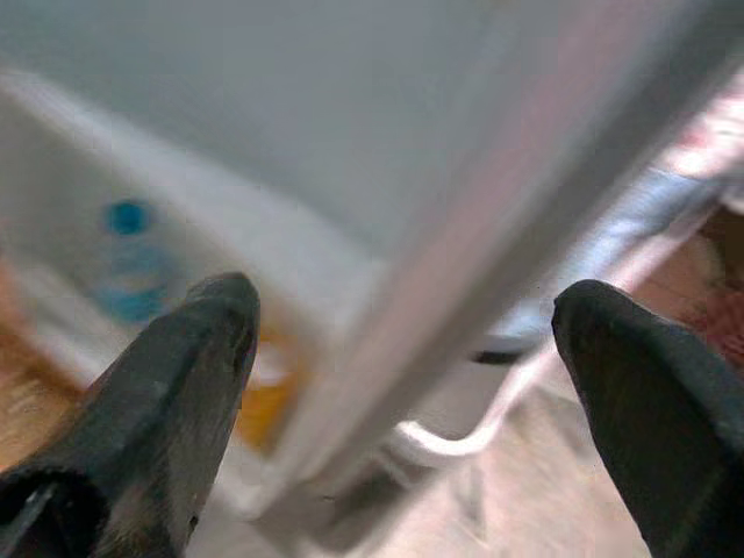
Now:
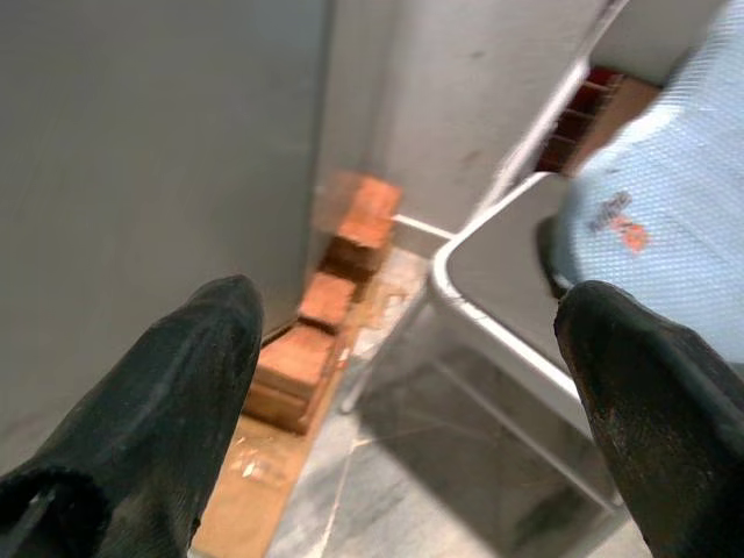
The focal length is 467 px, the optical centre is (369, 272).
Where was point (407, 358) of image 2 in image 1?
hidden
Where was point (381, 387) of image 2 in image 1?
hidden
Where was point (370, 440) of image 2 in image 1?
hidden
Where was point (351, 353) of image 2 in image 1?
hidden
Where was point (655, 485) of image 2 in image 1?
on the gripper
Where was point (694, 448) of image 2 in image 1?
on the gripper
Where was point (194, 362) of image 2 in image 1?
on the gripper
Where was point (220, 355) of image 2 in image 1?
on the gripper
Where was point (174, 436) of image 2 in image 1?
on the gripper
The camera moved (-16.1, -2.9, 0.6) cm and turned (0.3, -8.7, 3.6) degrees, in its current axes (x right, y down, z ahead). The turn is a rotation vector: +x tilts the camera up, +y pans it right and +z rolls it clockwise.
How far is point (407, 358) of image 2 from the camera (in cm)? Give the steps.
Same point in image 1: hidden, so can't triangulate
Depth by eye ≈ 90.9 cm
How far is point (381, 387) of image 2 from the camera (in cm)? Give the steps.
Same point in image 1: hidden, so can't triangulate
Depth by eye ≈ 86.7 cm
